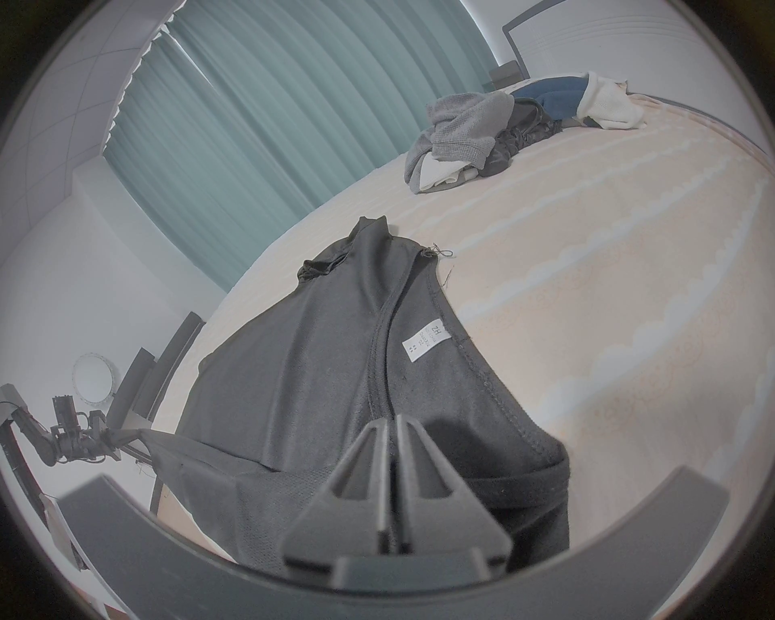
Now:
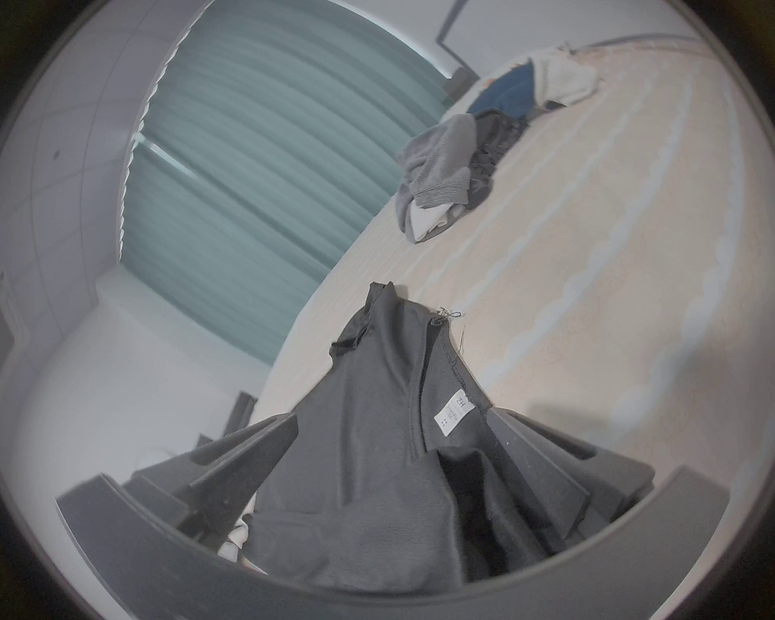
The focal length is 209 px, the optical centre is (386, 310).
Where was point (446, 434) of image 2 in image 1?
[412, 359]
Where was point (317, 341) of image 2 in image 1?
[283, 269]
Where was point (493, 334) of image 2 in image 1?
[481, 277]
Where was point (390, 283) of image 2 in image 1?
[383, 217]
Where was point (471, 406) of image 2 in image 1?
[447, 335]
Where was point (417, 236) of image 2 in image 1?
[421, 186]
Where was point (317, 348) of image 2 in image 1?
[282, 274]
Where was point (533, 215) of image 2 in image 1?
[545, 194]
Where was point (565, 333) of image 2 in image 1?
[555, 287]
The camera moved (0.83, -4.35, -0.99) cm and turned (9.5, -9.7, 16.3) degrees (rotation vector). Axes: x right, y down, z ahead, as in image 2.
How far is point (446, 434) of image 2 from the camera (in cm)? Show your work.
In image 1: (412, 359)
Lens distortion: too large to triangulate
Depth by eye ~ 13.5 cm
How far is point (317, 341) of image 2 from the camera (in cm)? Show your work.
In image 1: (283, 269)
Lens distortion: too large to triangulate
Depth by eye ~ 60.8 cm
